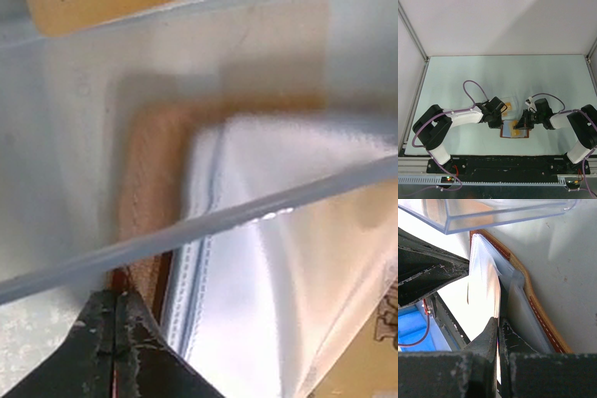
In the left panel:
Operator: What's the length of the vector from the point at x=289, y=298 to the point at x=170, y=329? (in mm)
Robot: ~29mm
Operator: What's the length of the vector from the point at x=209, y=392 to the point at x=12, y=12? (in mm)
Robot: ~67mm
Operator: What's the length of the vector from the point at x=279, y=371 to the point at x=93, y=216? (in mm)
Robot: ~69mm
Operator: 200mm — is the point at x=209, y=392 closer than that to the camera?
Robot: Yes
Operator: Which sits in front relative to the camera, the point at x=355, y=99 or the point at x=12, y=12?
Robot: The point at x=12, y=12
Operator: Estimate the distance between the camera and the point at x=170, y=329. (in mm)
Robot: ~154mm
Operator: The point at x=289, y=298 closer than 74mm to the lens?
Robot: No
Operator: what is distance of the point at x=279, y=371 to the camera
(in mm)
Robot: ~170mm
